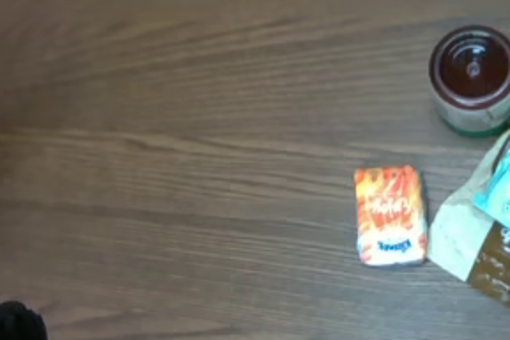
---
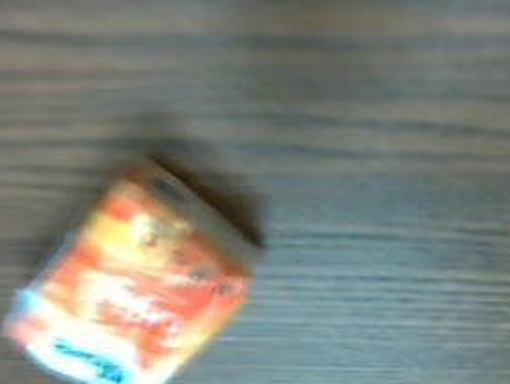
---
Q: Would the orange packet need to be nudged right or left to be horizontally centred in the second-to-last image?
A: Left.
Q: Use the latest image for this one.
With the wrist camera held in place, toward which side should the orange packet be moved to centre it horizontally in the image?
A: Right.
